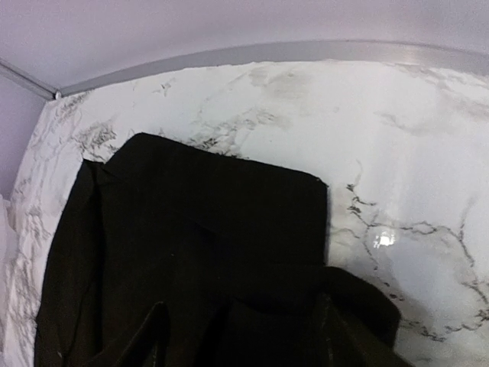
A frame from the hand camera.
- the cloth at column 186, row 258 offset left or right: Left 1 inch.
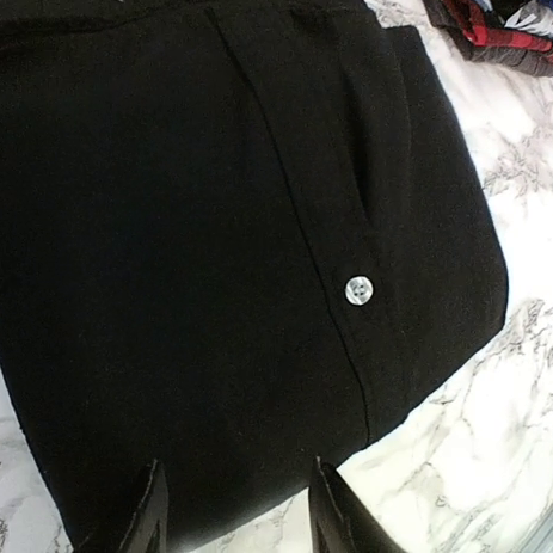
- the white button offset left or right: Right 2 inches.
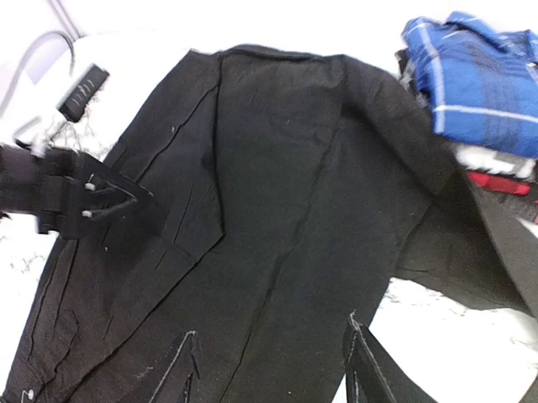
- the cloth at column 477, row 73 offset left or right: Right 6 inches.
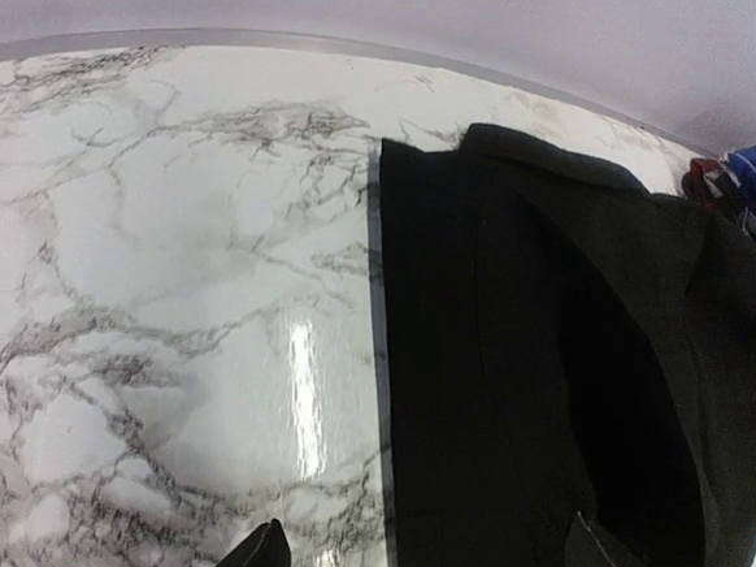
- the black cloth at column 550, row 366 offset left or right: Right 3 inches.
